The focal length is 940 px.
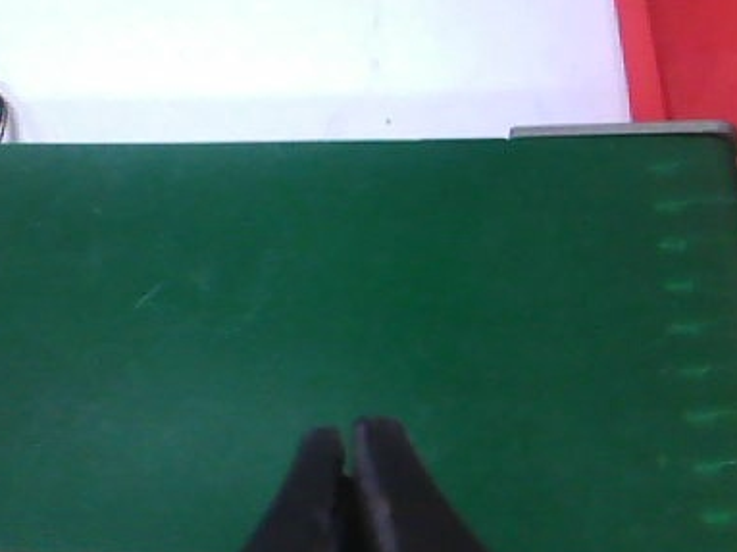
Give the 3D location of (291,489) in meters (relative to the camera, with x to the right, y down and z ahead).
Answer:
(-0.008, 0.022, 0.097)

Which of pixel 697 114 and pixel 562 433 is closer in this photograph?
pixel 562 433

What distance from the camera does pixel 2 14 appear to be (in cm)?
46.3

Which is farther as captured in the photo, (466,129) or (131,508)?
(466,129)

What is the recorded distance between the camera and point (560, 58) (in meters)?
0.428

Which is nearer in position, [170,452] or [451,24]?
[170,452]

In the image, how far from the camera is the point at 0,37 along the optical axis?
0.457 metres

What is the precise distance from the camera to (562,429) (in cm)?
28.2

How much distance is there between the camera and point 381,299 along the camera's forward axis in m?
0.305

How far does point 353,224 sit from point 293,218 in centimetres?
2.1

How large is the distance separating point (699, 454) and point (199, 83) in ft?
0.905

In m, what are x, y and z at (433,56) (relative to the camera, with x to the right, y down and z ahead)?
(0.030, -0.102, 0.434)

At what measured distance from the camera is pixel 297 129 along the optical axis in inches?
16.54

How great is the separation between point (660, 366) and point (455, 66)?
195 millimetres

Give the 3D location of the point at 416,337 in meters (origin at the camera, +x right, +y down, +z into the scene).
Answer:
(0.015, 0.019, 0.298)

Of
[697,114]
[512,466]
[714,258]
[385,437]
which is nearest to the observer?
[385,437]

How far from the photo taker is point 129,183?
1.090ft

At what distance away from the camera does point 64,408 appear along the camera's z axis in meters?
0.297

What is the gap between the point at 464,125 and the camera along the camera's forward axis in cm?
41.6

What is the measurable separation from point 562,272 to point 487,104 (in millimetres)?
139

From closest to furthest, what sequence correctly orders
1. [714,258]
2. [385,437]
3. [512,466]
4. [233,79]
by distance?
[385,437] < [512,466] < [714,258] < [233,79]

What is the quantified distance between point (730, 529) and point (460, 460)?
0.075m

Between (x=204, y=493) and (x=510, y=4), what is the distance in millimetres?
278
